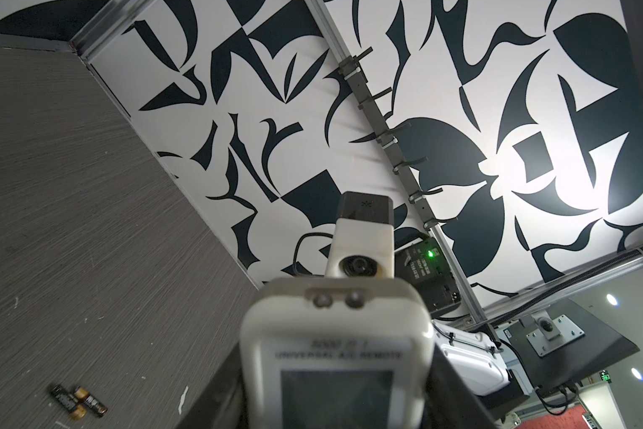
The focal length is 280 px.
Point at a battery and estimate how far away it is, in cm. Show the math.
Location: (85, 398)
Edges: (75, 389), (104, 414)
Span in the image = sqrt((104 - 75)**2 + (414 - 389)**2) = 38 px
True span ~ 4.3 cm
Distance from the camera = focal length * true span / span in the image = 280 * 4.3 / 38 = 31.7 cm
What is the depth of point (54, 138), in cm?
43.6
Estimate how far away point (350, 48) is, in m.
0.574
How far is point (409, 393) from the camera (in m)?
0.070
